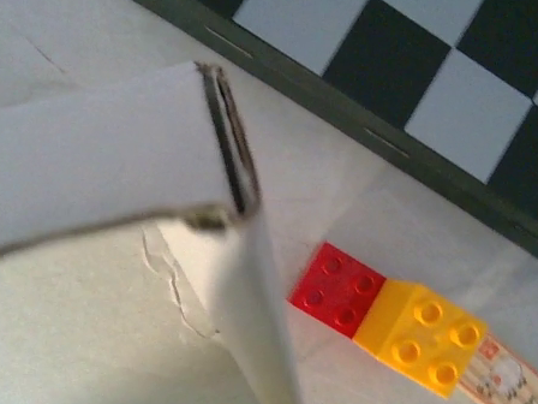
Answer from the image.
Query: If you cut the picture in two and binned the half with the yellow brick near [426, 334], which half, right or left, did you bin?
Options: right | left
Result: right
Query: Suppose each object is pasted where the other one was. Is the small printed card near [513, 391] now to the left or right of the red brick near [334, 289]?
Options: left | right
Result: left
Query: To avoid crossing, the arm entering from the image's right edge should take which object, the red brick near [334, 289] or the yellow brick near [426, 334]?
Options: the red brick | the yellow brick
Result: the yellow brick
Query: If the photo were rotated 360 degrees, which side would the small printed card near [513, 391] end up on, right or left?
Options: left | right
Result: right
